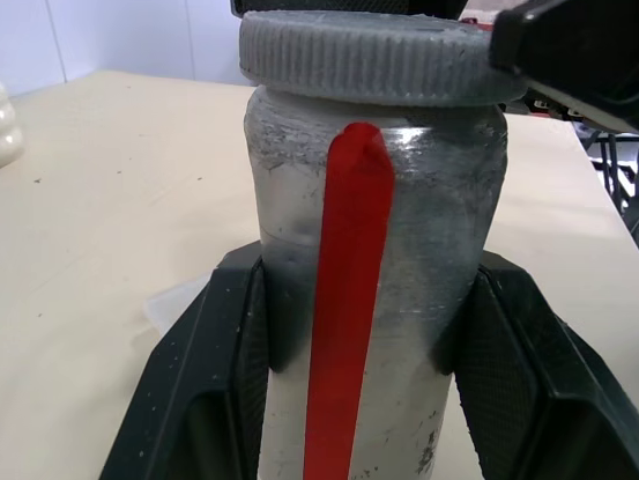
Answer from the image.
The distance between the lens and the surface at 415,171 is 6.2 cm.
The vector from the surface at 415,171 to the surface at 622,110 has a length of 2.7 cm.
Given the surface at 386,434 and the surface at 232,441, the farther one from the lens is the surface at 386,434.
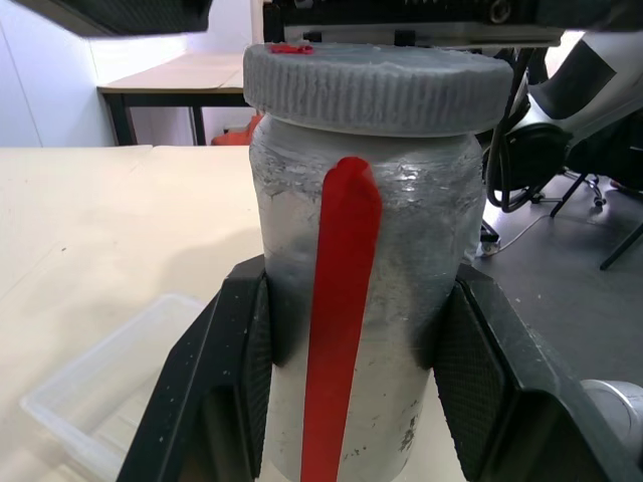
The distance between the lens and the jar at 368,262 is 6.7 cm.
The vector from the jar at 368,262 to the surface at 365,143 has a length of 2.0 cm.
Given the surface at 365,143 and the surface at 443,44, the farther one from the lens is the surface at 443,44.
